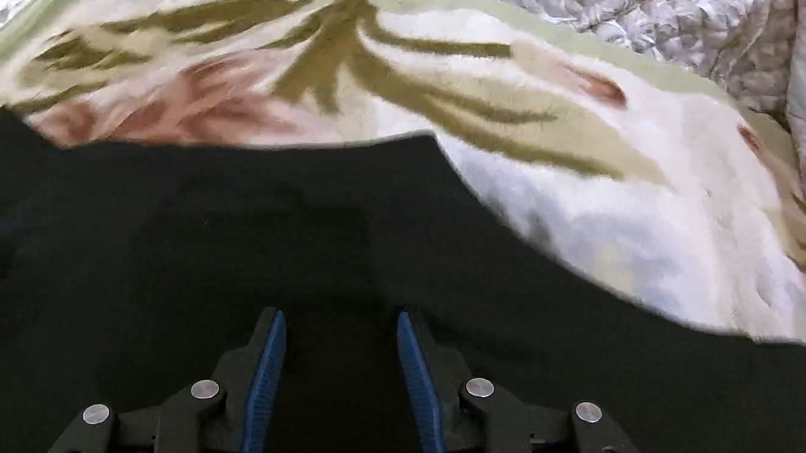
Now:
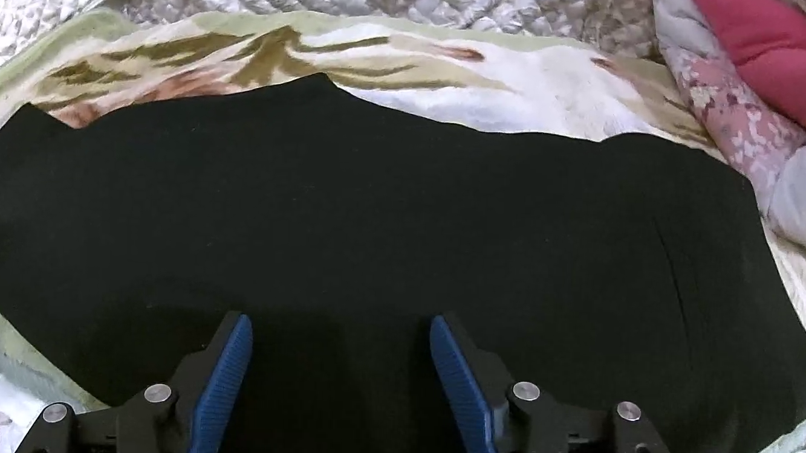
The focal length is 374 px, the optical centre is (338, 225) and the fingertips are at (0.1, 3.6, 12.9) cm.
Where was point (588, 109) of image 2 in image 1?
[743, 231]
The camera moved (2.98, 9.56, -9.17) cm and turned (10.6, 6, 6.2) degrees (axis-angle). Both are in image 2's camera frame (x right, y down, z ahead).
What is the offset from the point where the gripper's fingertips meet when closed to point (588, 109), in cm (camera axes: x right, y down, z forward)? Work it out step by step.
In image 1: (743, 231)
Lens distortion: too large to triangulate
Estimated depth ≈ 23.2 cm
Right of the camera ≈ 19.4 cm
Down from the camera ≈ -9.1 cm
From the fingertips = (right, down, depth) - fingertips = (19.4, -9.1, 23.2) - (0.1, 3.6, 12.9) = (19.3, -12.7, 10.3) cm
Between the fingers? no
